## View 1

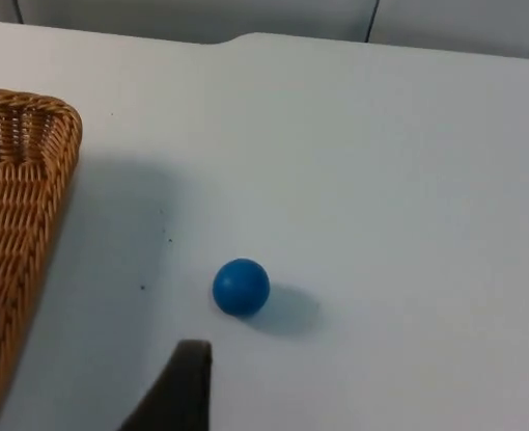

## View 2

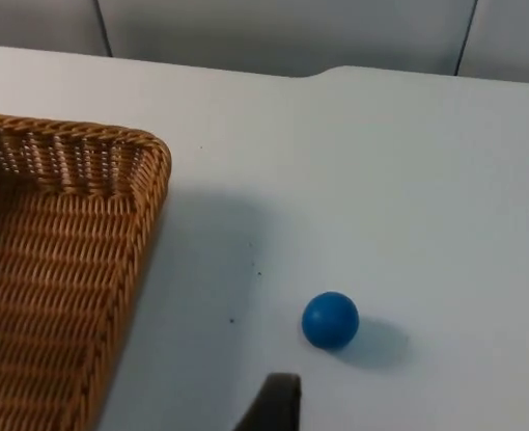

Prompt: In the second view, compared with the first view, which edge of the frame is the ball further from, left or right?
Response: left

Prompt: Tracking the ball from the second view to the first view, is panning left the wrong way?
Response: no

